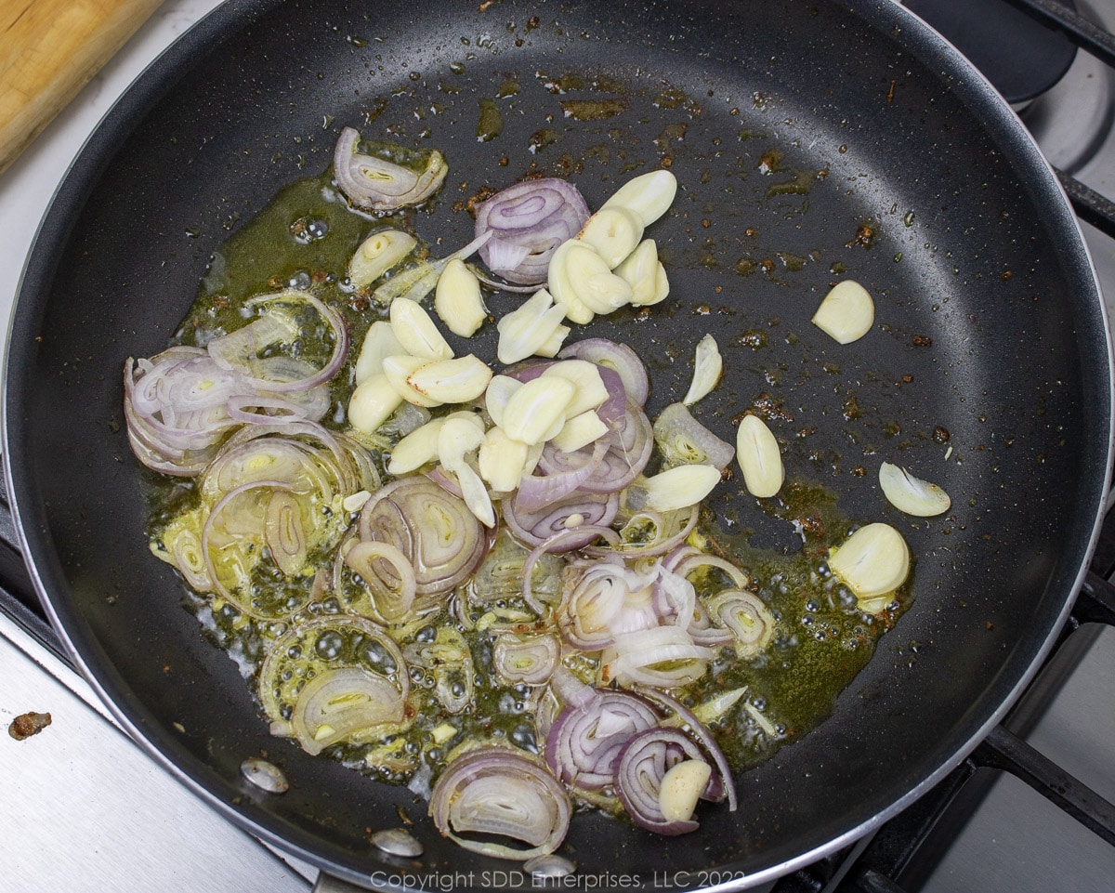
To grasp the sliced garlic clove located at 452,379, the gripper must open about 1 centimetre.
A ruler laid along the sliced garlic clove located at 452,379 would read about 2 centimetres.
